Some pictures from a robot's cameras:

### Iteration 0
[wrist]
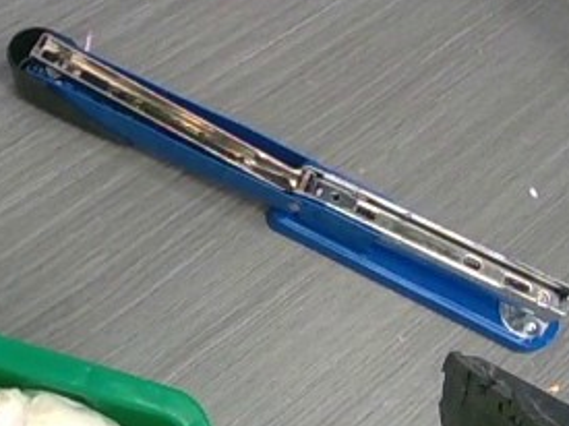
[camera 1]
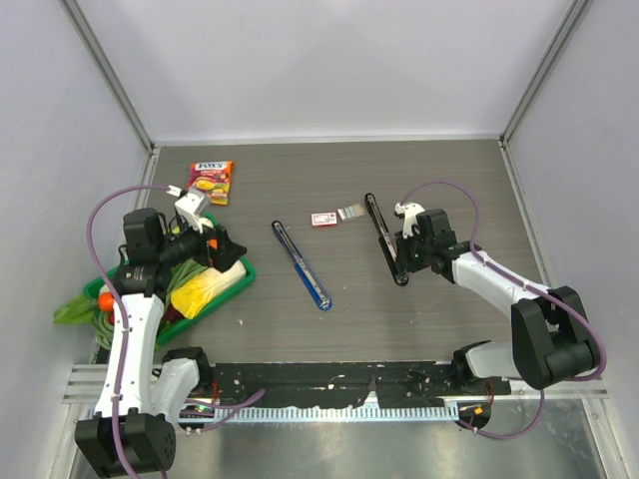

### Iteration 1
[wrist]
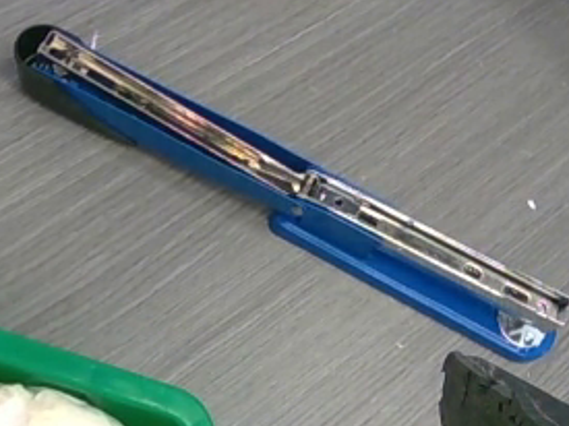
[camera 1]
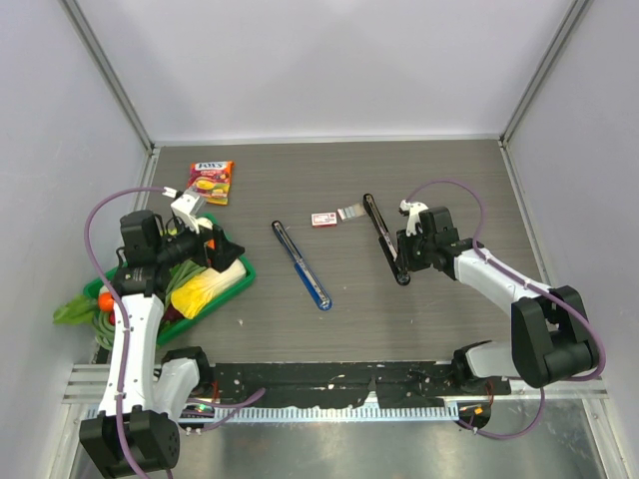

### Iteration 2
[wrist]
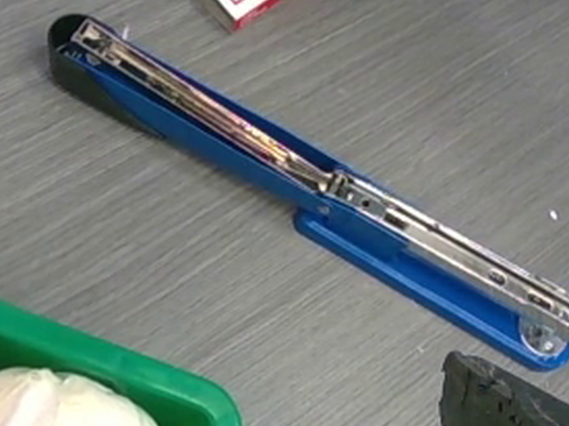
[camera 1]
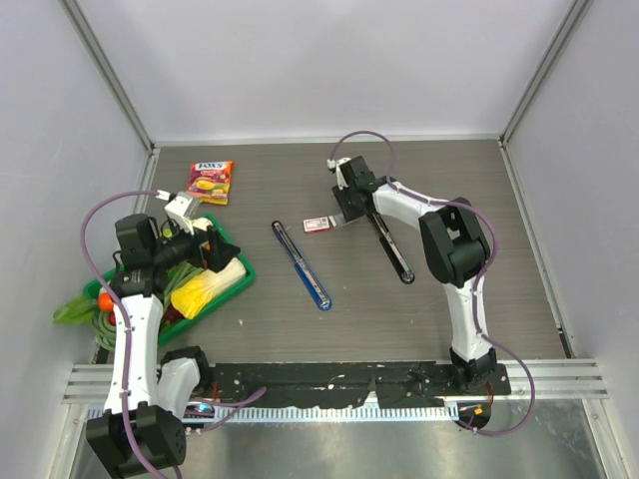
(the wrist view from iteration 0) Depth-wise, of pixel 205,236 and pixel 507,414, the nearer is pixel 507,414.
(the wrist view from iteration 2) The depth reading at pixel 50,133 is thirty-six centimetres.
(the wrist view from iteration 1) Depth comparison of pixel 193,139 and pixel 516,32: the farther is pixel 516,32.
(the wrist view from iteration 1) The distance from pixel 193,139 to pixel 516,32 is twenty-two centimetres.
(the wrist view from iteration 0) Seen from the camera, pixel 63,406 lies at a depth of twenty-seven centimetres.
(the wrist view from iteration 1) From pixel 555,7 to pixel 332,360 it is twenty-six centimetres.
